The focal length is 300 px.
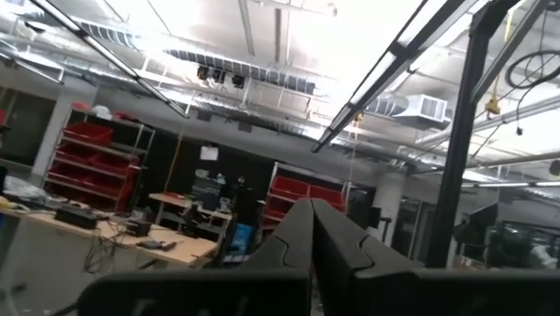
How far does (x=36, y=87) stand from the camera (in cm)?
468.7

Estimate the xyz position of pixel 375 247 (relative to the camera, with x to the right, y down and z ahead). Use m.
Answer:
(0.022, 0.021, 0.068)

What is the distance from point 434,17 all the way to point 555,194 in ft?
16.515

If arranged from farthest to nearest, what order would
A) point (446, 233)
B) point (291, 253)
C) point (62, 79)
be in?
point (62, 79) → point (446, 233) → point (291, 253)

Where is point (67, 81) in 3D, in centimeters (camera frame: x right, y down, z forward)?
(-341.8, -122.7, 479.2)

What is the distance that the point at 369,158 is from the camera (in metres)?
5.344

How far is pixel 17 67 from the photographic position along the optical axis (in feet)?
15.416

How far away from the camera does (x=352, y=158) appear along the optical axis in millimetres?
5314

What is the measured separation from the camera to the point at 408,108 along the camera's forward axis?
12.194 feet

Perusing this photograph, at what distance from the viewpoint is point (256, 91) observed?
4.650 m

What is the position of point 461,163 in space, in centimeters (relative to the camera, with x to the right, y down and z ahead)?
(41.9, 1.4, 66.9)

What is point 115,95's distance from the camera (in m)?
4.911

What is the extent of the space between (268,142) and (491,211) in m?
3.824

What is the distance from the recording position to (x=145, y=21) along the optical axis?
3620 millimetres

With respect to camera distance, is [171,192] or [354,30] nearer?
[354,30]

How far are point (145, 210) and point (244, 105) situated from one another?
2.249 m

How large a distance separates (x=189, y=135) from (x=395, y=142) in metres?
3.515

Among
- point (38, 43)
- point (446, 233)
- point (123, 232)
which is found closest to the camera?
point (446, 233)

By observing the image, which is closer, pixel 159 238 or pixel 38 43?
pixel 159 238

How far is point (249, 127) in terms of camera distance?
17.002 ft

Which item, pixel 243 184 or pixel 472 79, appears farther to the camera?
pixel 243 184

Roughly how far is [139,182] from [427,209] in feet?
15.869

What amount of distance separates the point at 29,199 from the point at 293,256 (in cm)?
276.3
